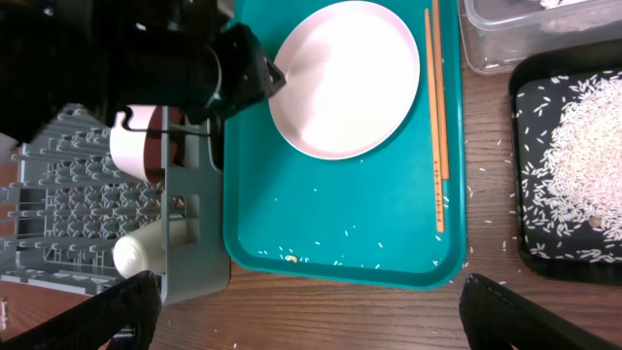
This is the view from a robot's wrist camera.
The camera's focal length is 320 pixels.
Depth estimate for the surface at (331, 105), please.
[1] 73.6cm [2] 38.3cm
Answer:
[2]
Depth estimate for the surface at (58, 196), please.
[1] 60.6cm [2] 42.6cm [3] 29.9cm
Answer:
[1]
Depth estimate for the surface at (615, 157), please.
[1] 39.8cm [2] 26.2cm [3] 91.8cm [4] 60.5cm
Answer:
[2]
Depth estimate for the surface at (523, 178), please.
[1] 43.7cm [2] 65.2cm [3] 19.6cm [4] 29.3cm
Answer:
[4]
